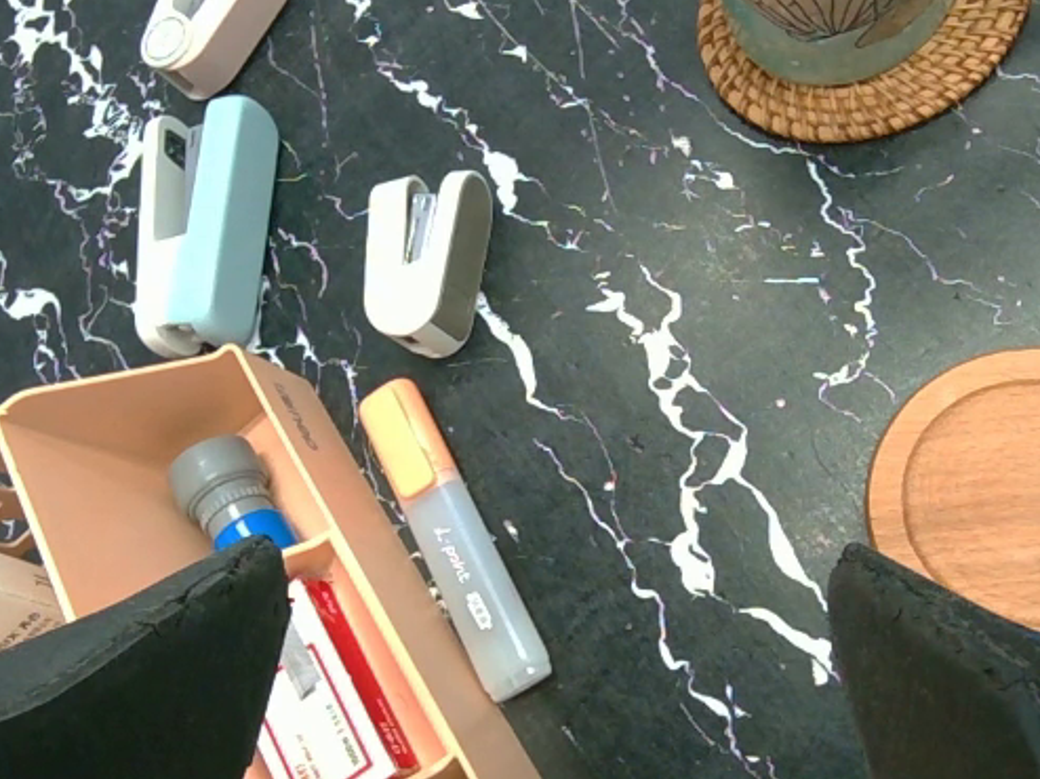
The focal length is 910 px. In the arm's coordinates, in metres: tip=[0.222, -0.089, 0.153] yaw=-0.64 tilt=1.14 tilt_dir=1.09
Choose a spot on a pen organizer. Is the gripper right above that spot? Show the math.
Pen organizer: pixel (325, 649)
Where the gripper would land: (710, 609)
Error right in the image ≈ -0.111 m
Error up in the image ≈ -0.013 m
Image right, in the arm's axes = (cos(yaw), sin(yaw)) = (cos(-0.64), sin(-0.64)) = (0.802, -0.597)
Image up, in the arm's axes = (-sin(yaw), cos(yaw)) = (0.597, 0.802)
Move = error right × image right + error up × image up = -0.111 × (0.802, -0.597) + (-0.013) × (0.597, 0.802) = (-0.097, 0.056) m
Target = tip + move = (0.222, -0.089) + (-0.097, 0.056) = (0.125, -0.033) m
Distance to move = √((-0.097)² + 0.056²) = 0.112 m
Lined up (within 0.02 m)? 0.112 ≥ 0.02, so no
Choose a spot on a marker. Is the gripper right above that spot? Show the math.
Marker: pixel (455, 544)
Where the gripper would land: (710, 609)
Error right in the image ≈ -0.081 m
Error up in the image ≈ 0.022 m
Image right, in the arm's axes = (cos(yaw), sin(yaw)) = (cos(-0.64), sin(-0.64)) = (0.802, -0.597)
Image up, in the arm's axes = (-sin(yaw), cos(yaw)) = (0.597, 0.802)
Move = error right × image right + error up × image up = -0.081 × (0.802, -0.597) + 0.022 × (0.597, 0.802) = (-0.052, 0.066) m
Target = tip + move = (0.222, -0.089) + (-0.052, 0.066) = (0.170, -0.023) m
Distance to move = √((-0.052)² + 0.066²) = 0.084 m
Lined up (within 0.02 m)? 0.084 ≥ 0.02, so no
